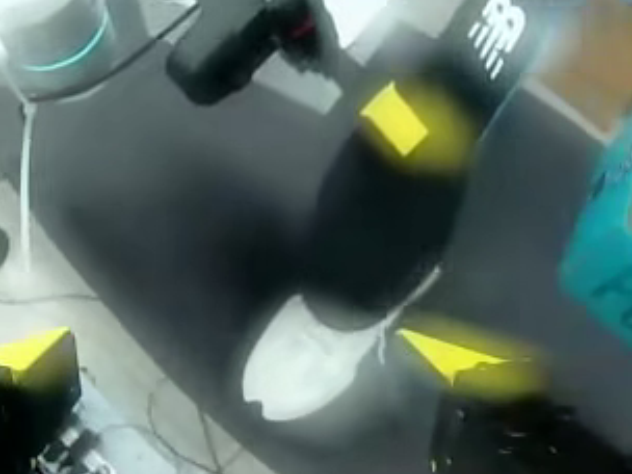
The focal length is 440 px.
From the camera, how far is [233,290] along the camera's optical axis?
51.4cm

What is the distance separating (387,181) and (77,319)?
4.069 ft

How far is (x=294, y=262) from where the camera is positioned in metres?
0.54

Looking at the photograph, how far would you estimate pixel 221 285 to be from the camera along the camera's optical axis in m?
0.51

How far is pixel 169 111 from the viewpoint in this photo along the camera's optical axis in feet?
2.04

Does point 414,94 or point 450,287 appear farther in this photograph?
point 450,287

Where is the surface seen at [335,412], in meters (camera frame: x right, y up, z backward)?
(0.027, -0.195, -0.463)

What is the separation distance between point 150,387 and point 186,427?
0.491 feet

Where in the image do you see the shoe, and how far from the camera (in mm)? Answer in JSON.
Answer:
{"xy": [306, 371], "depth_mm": 418}

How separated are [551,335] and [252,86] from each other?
1.888ft

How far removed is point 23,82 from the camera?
297 millimetres

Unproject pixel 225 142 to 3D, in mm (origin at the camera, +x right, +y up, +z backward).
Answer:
(-128, 134, -604)

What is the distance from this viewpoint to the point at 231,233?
545 mm

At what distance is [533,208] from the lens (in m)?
0.60

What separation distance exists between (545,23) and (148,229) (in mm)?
494

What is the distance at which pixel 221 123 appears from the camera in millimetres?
618

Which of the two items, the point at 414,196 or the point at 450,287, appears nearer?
the point at 414,196

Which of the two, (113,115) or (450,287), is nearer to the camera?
(450,287)
